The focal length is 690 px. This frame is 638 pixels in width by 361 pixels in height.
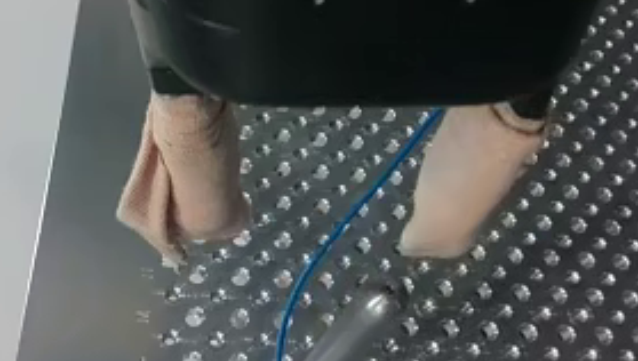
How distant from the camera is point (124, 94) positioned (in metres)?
0.361

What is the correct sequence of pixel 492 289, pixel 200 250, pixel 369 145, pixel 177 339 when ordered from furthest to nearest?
pixel 369 145
pixel 492 289
pixel 200 250
pixel 177 339

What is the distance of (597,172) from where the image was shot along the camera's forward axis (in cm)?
39.9

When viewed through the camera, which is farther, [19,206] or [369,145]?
[369,145]

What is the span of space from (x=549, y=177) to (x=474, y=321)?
10.5 centimetres

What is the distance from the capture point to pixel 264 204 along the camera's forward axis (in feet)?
1.134

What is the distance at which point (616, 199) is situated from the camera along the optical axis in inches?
15.43

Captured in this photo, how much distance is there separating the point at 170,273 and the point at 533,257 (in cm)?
18.4

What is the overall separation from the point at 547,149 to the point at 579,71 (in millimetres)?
68

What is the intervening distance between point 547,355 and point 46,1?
325 mm

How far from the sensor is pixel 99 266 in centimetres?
31.4

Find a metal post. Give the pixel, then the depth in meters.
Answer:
[351, 325], 0.176 meters

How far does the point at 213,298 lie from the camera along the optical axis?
0.320 m

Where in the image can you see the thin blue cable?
[348, 218]

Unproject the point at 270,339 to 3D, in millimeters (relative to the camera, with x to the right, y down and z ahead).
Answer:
(-22, 72, 313)

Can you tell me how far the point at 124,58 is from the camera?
37.2 cm

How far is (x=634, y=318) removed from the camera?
1.173 feet

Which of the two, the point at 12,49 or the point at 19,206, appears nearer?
the point at 19,206

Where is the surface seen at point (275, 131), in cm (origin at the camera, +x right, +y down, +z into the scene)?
(-2.3, -2.6, 36.9)
